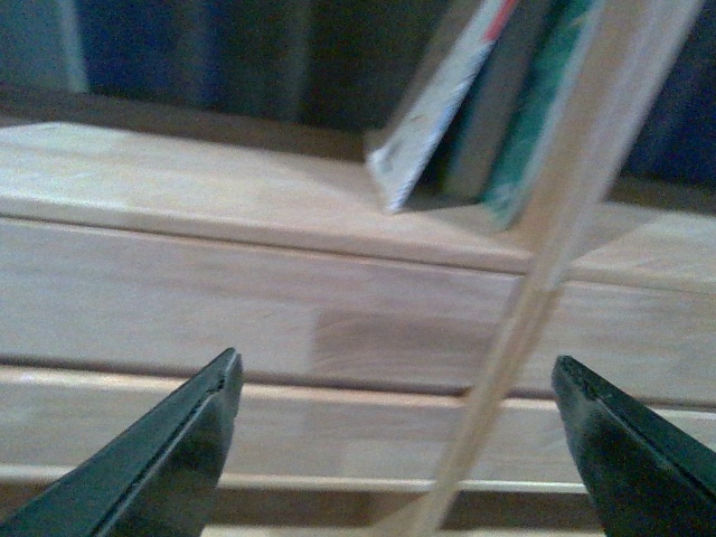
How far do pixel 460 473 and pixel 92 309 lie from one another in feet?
1.361

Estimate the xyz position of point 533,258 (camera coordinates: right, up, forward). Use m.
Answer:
(0.142, 0.013, 0.360)

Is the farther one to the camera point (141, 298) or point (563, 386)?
point (141, 298)

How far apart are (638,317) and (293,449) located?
353 mm

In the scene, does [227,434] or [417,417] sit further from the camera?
[417,417]

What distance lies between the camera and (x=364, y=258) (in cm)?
35.1

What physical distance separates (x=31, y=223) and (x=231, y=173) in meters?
0.158

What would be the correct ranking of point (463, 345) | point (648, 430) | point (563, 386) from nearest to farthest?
1. point (648, 430)
2. point (563, 386)
3. point (463, 345)

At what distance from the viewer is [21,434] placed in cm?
42.1

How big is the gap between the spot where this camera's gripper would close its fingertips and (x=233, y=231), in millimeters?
255

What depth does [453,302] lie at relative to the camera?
37.5 centimetres

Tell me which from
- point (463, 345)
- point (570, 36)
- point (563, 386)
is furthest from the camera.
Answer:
point (463, 345)

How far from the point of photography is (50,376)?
391 millimetres

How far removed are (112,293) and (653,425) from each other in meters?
0.362

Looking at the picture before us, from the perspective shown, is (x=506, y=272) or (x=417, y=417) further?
(x=417, y=417)

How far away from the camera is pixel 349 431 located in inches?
17.71

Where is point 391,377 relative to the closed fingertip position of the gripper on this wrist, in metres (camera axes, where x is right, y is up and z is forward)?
(0.022, -0.075, 0.315)

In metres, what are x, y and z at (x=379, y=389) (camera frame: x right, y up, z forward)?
(0.022, -0.112, 0.435)

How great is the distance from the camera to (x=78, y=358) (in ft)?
1.243

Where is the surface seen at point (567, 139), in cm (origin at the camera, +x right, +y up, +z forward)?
(15.6, 10.0, 32.9)

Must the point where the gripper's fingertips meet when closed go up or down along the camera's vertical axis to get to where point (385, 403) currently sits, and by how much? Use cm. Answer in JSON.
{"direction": "down", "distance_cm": 10.4}

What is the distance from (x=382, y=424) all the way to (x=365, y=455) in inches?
2.02

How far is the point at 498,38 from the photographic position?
0.361 m

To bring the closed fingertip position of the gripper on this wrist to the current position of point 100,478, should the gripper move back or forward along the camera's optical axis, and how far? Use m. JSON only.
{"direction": "back", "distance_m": 0.039}

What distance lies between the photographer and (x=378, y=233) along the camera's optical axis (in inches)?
13.80

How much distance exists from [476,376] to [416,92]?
0.902ft

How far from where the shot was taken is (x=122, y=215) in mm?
317
